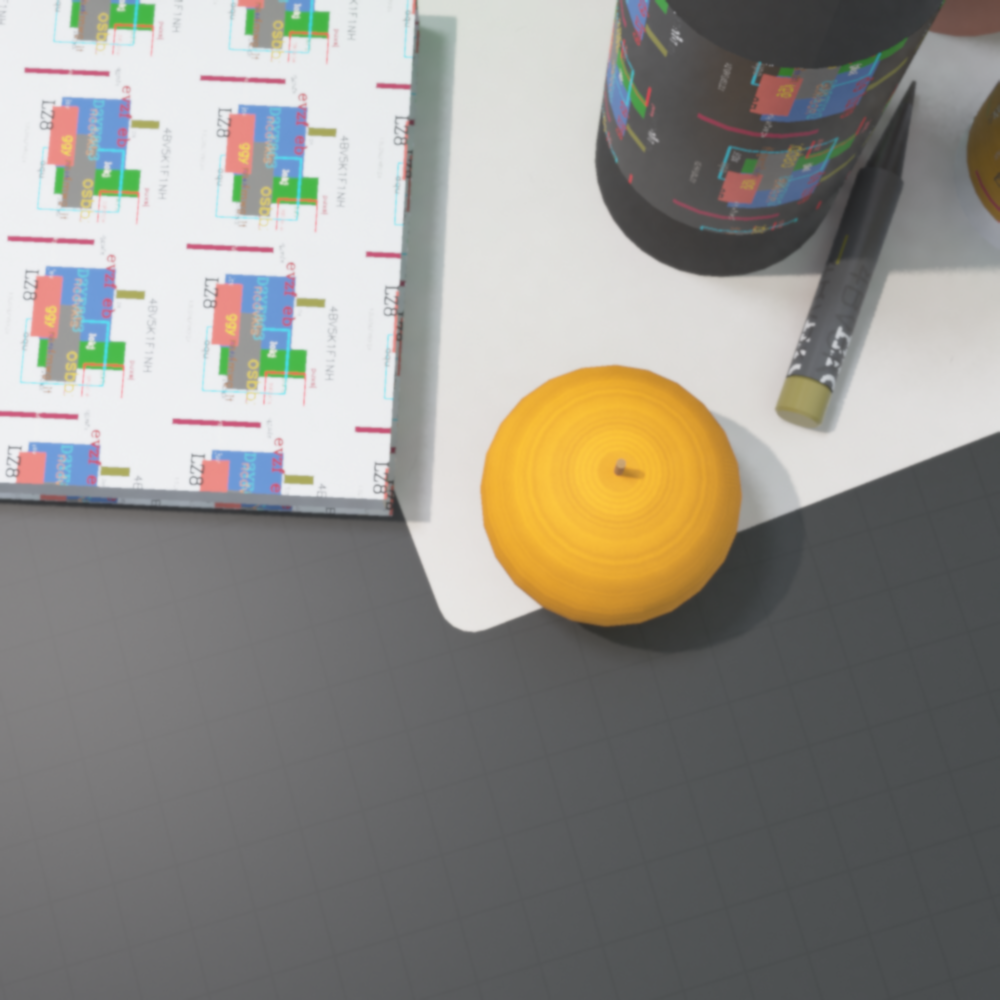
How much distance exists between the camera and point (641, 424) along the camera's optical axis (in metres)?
0.455

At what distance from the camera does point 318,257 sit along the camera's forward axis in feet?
1.646

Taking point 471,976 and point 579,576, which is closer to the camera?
point 579,576

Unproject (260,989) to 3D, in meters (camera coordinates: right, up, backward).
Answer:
(-0.068, -0.139, -0.492)

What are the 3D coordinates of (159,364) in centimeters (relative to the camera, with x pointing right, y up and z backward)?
(-9.8, 3.9, -49.6)

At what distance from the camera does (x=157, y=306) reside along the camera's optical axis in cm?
49.9

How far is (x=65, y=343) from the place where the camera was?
19.56 inches

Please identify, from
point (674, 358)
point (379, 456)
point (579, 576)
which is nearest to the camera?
point (579, 576)

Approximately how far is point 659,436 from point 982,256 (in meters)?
0.144

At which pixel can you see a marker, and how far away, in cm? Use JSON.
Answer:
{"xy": [847, 275], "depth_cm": 51.5}

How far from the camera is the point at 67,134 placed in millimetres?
508

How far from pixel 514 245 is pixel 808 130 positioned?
134mm

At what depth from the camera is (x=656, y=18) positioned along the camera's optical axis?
396 mm

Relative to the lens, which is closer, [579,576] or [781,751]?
[579,576]

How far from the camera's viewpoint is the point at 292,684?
50.7cm

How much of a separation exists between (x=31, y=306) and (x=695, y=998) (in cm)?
27.5

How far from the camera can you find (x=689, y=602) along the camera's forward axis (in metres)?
0.512

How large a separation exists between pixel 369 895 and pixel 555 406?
152 millimetres
